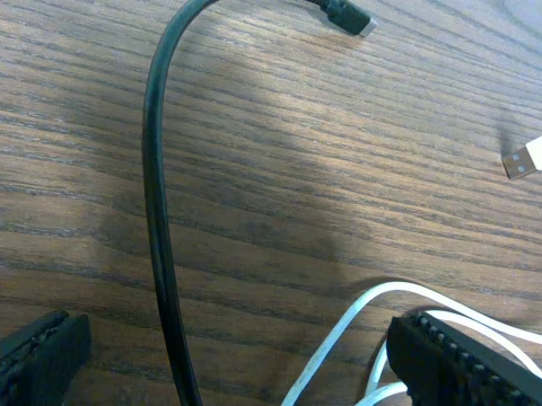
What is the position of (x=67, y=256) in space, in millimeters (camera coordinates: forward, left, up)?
(104, 61, -16)

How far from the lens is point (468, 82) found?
207mm

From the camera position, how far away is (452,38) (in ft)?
0.707

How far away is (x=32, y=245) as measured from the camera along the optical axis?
10.2 centimetres

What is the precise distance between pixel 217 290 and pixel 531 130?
19.9cm

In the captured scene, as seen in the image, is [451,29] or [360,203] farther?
[451,29]

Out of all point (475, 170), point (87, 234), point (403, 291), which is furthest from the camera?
point (475, 170)

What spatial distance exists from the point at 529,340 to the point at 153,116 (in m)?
0.177

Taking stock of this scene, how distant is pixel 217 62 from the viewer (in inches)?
5.85

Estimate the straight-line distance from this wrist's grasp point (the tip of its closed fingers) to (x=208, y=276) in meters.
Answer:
0.028

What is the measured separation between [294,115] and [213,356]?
3.86 inches

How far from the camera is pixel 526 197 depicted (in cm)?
19.2

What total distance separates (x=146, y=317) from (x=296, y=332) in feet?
0.163

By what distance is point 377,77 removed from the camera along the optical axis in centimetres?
18.1

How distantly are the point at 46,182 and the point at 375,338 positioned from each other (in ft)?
0.405

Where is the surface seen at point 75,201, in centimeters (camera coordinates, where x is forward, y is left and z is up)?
(11.0, 6.2, 0.1)

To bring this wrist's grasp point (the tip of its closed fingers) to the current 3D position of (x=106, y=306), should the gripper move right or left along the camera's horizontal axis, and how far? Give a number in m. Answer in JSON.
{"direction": "left", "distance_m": 0.040}

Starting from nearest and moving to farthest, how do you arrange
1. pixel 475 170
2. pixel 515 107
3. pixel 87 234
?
1. pixel 87 234
2. pixel 475 170
3. pixel 515 107

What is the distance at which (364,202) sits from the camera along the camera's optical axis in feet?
0.502

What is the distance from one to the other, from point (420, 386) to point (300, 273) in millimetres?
56

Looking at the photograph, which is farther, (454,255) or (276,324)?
(454,255)

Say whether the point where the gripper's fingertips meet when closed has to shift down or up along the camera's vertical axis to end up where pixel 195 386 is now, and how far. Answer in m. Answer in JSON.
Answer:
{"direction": "down", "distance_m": 0.020}

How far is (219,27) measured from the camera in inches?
6.10

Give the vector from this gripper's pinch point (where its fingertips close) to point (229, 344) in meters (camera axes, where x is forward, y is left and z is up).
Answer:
(0.020, 0.004, -0.011)

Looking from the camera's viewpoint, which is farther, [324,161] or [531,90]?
[531,90]

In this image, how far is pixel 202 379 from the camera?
0.108 meters

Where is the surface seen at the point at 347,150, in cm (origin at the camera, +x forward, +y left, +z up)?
(15.9, -3.2, 2.2)
